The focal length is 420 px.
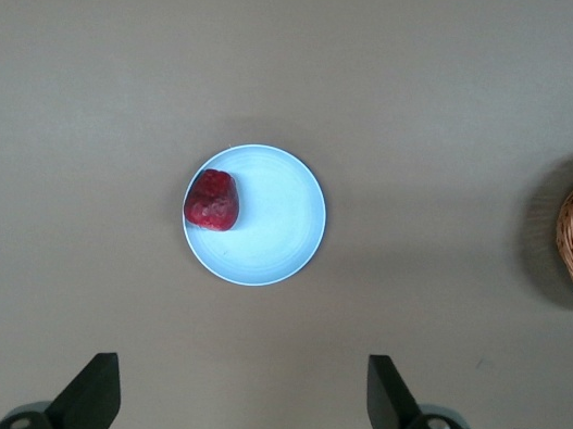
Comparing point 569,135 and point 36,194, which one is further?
point 569,135

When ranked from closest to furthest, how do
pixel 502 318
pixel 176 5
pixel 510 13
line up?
pixel 176 5 < pixel 510 13 < pixel 502 318

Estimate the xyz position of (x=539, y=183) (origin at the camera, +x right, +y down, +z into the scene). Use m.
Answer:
(0.377, -0.047, 0.639)

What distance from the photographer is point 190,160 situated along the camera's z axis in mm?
595

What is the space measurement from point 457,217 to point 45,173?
0.602 m

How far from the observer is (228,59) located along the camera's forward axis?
579mm

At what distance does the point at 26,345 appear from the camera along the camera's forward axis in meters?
0.615

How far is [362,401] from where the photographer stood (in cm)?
66.9

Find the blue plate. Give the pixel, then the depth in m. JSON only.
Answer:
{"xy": [273, 222], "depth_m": 0.609}

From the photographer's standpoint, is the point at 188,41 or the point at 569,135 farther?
the point at 569,135

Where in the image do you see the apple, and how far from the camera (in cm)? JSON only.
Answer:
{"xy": [211, 201], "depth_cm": 51.4}

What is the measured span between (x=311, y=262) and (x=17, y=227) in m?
0.430

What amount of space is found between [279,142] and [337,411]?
0.431 metres

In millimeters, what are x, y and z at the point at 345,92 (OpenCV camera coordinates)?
(82, -171, 598)

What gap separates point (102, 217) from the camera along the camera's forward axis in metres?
0.597

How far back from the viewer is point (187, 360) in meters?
0.638

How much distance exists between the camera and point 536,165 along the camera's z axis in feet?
2.082

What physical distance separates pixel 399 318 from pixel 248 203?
0.293 metres

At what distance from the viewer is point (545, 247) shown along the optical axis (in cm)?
65.5
